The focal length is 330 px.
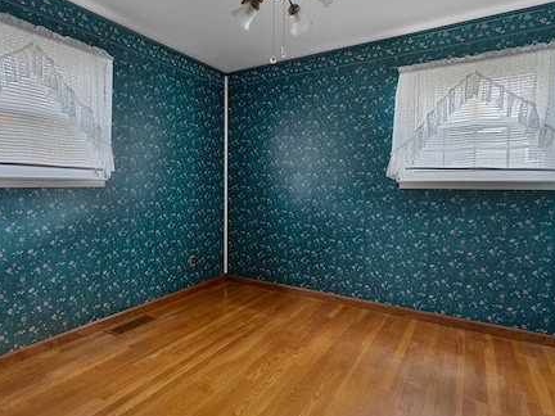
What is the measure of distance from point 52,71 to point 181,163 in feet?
4.76

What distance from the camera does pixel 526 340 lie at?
8.89ft

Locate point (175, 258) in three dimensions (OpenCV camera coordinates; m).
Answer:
(-1.08, 0.52, 3.42)

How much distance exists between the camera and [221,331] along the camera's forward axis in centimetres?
272

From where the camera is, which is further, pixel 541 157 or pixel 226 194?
pixel 226 194

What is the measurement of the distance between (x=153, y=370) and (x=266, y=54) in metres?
3.03

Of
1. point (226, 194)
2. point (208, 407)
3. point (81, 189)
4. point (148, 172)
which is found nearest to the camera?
point (208, 407)

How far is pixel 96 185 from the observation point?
2577 millimetres

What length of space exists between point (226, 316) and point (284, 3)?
2636 millimetres

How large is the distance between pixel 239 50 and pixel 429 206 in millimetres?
2358

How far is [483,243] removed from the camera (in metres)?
2.80

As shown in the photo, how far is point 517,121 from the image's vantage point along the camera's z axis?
2.56 meters

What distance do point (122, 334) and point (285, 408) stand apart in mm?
1504

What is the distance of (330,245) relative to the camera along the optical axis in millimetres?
3453

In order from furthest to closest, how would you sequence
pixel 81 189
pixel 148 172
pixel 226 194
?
1. pixel 226 194
2. pixel 148 172
3. pixel 81 189

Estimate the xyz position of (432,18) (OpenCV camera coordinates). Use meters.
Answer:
(1.26, -1.56, 2.73)

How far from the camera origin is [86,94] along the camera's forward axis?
2.42m

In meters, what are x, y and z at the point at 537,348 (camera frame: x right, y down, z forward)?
(1.91, 1.03, 2.61)

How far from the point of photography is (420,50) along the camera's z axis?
2.93 meters

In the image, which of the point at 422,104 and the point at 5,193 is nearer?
the point at 5,193

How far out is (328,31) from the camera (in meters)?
2.91

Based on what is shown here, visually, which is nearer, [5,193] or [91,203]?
[5,193]

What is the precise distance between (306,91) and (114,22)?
1.90 m
